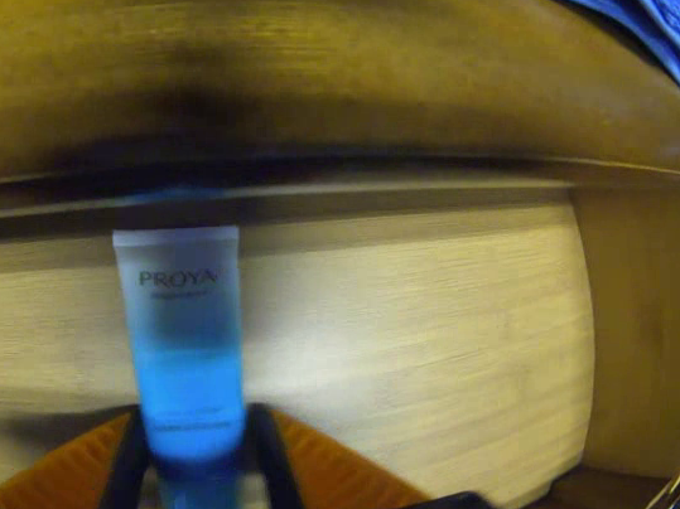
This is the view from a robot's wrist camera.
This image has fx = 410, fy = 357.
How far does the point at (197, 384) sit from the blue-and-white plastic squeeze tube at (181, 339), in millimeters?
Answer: 18
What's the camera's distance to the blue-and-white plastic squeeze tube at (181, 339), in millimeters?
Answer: 110
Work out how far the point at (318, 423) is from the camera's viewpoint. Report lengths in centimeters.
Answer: 15.2
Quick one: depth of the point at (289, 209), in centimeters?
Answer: 16.0
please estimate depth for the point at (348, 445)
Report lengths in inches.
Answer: 6.1
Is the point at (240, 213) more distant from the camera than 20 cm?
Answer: no
